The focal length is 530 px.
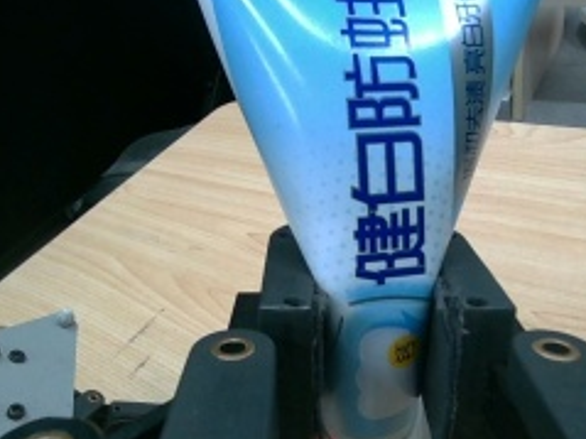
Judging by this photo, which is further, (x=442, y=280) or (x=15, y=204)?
(x=15, y=204)

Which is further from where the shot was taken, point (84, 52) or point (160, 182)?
point (84, 52)

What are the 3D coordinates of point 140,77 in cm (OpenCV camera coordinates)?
(-44.4, -41.8, 159.3)

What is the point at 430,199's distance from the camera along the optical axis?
0.249ft

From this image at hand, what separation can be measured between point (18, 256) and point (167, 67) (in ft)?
2.29

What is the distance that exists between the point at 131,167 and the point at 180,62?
14.39 inches

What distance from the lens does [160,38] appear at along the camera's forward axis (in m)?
1.60

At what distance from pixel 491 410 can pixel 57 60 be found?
1.49 metres

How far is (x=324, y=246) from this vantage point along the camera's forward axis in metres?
0.08

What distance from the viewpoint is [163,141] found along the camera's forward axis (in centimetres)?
179.0

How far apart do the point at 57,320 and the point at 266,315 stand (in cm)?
12.3

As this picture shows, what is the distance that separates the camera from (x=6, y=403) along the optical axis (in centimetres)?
14.3

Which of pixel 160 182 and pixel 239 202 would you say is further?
pixel 160 182

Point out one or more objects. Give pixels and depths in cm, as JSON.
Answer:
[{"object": "blue tube", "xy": [373, 167], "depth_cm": 7.4}]

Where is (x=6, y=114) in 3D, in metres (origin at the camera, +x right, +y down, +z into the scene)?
(-0.681, -0.251, 1.299)

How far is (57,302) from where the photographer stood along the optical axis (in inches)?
14.51

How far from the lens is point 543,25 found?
164.2 centimetres

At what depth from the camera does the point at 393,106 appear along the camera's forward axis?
0.237 ft
